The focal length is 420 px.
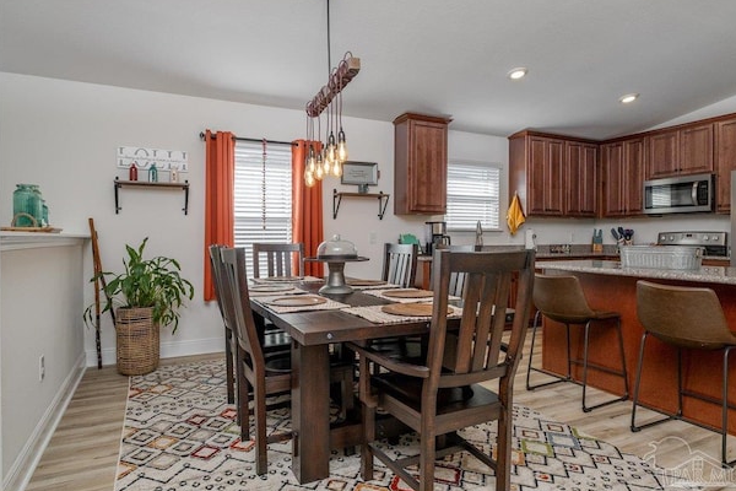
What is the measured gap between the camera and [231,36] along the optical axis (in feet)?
10.0

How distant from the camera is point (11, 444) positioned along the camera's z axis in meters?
1.83

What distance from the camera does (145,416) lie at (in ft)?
8.53

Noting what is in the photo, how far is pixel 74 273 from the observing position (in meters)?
3.32

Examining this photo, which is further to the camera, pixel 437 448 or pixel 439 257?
pixel 437 448

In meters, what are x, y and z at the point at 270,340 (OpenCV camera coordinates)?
(-0.60, 0.59, 2.59)

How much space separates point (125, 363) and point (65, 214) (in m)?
1.39

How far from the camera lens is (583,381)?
9.65ft

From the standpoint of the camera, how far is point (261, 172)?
14.0ft

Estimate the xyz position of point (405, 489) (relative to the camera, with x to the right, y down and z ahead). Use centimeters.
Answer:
(17, 108, 185)

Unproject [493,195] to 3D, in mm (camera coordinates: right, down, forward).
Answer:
(1697, -670, 5645)

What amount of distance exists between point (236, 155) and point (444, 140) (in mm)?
2313

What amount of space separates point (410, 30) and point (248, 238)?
8.06ft

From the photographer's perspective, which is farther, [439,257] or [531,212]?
[531,212]

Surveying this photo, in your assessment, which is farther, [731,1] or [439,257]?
[731,1]

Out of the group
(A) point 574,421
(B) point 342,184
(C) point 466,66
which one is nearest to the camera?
(A) point 574,421

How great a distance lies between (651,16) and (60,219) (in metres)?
5.08

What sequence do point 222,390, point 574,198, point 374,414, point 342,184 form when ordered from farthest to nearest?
point 574,198, point 342,184, point 222,390, point 374,414

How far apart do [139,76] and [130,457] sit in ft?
9.77

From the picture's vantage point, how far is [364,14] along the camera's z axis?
2930 mm

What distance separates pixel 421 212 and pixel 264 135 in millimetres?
1905

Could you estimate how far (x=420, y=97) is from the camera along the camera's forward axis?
429 cm

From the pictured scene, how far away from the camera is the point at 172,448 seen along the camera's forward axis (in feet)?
7.26
